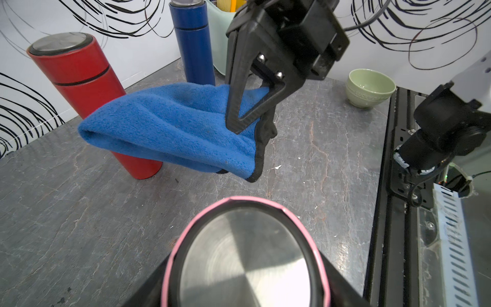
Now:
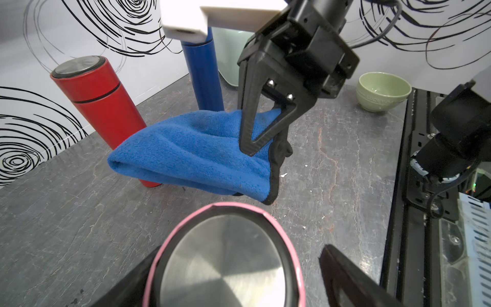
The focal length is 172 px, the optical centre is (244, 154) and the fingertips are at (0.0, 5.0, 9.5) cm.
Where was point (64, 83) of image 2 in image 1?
[44, 62]
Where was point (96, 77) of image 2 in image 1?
[83, 56]
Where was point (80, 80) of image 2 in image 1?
[64, 59]
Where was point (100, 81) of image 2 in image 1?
[87, 61]
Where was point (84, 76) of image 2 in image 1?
[69, 55]
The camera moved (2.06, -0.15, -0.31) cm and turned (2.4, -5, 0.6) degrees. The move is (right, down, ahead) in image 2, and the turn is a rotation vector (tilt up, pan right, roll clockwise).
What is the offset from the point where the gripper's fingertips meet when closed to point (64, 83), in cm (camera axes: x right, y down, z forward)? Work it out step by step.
In image 1: (44, 62)
Lens distortion: small
With the camera's turn undone = (44, 62) rotated by (-2.4, 5, -0.6) degrees = (79, 80)
Disparity in x = 79 − 64 = 15 px
Pixels from centre = 79 − 244 = -165 px
Depth = (focal length × move right − pixels from centre × move ahead) ÷ disparity = (172 × 2.06 − (-165) × (-0.31)) ÷ 15 = (354.32 − 51.15) ÷ 15 = 303.17 ÷ 15 = 20.2 cm
Right of the camera ≈ -21.2 cm
Down from the camera ≈ -7.9 cm
From the fingertips = (right, down, depth) − fingertips = (-21.2, -7.9, 20.2) − (0.0, 5.0, 9.5) = (-21.2, -12.9, 10.7) cm
Between the fingers? no
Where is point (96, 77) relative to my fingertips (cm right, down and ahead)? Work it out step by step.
In image 1: (83, 56)
Lens distortion: small
With the camera's turn undone = (83, 56) rotated by (-2.4, 5, -0.6) degrees = (111, 73)
Disparity in x = 111 − 96 = 15 px
Pixels from centre = 111 − 244 = -133 px
Depth = (focal length × move right − pixels from centre × move ahead) ÷ disparity = (172 × 2.06 − (-133) × (-0.31)) ÷ 15 = (354.32 − 41.23) ÷ 15 = 313.09 ÷ 15 = 20.9 cm
Right of the camera ≈ -18.0 cm
Down from the camera ≈ -8.9 cm
From the fingertips = (right, down, depth) − fingertips = (-18.0, -8.9, 20.9) − (0.0, 5.0, 9.5) = (-18.0, -13.9, 11.4) cm
Between the fingers? no
